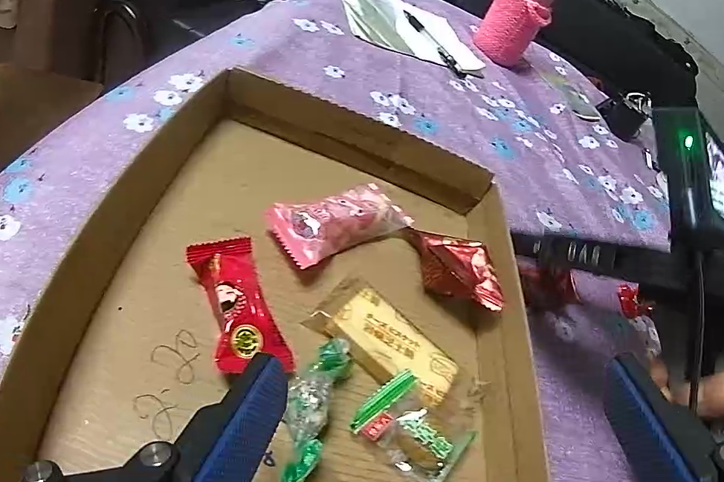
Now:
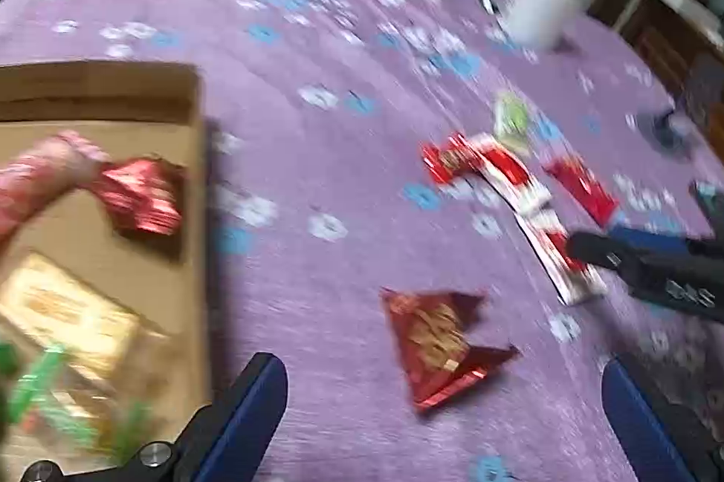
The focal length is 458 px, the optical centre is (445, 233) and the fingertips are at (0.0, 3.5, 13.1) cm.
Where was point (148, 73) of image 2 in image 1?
[455, 165]
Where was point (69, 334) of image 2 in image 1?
[407, 364]
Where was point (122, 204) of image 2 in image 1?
[462, 276]
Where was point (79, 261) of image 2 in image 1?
[398, 305]
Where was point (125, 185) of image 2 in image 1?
[462, 260]
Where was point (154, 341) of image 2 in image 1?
[470, 388]
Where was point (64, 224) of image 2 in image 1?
[381, 268]
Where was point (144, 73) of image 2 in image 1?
[451, 164]
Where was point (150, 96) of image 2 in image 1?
[443, 182]
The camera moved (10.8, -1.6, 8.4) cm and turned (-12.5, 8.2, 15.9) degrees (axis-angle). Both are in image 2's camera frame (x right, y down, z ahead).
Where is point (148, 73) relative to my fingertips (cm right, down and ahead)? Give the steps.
Match in image 1: (455, 165)
Lens distortion: too large to triangulate
Depth by eye ≈ 20.7 cm
Right of the camera ≈ -16.8 cm
Down from the camera ≈ -9.1 cm
Offset = (right, down, depth) - fingertips = (-16.8, -9.1, 20.7) - (0.0, 3.5, 13.1) = (-16.8, -12.6, 7.6) cm
Is that point where the fingertips would close? no
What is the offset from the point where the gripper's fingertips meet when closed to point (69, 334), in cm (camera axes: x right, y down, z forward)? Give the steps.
Match in image 1: (407, 364)
Lens distortion: too large to triangulate
Depth by eye ≈ 12.7 cm
Right of the camera ≈ -14.3 cm
Down from the camera ≈ 3.8 cm
Offset = (right, down, depth) - fingertips = (-14.3, 3.8, 12.7) - (0.0, 3.5, 13.1) = (-14.3, 0.3, -0.4) cm
Is that point where the fingertips would close? no
